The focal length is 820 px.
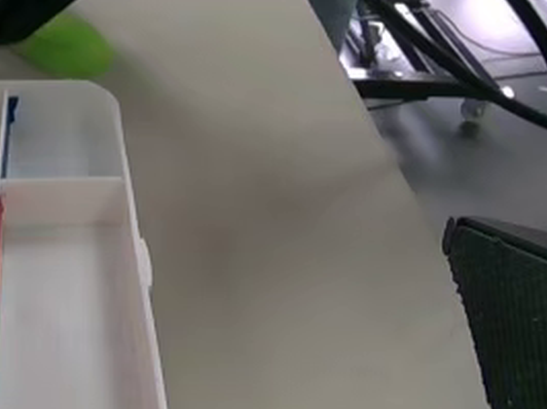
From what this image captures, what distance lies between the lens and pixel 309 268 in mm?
236

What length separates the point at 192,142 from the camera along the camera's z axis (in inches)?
11.01

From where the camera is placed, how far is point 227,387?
0.195 m

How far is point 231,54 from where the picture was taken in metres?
0.340

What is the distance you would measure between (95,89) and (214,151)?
4.6cm

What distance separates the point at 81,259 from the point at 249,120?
100 millimetres

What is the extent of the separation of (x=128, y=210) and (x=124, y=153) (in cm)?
3.0

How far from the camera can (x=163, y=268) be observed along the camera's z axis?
0.227 metres

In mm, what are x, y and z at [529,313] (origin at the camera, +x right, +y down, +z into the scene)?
(26, 11, 89)

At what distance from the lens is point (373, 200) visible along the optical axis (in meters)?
0.269

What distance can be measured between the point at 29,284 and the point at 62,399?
4.0 cm

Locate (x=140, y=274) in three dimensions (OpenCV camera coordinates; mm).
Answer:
(-33, 17, 198)

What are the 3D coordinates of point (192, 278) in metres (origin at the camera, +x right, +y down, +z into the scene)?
(-0.023, 0.020, 0.224)

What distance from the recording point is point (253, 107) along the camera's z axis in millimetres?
305

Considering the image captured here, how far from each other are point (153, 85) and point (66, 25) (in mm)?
44

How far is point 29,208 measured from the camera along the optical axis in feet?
0.741

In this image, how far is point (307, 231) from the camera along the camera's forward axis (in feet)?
0.819
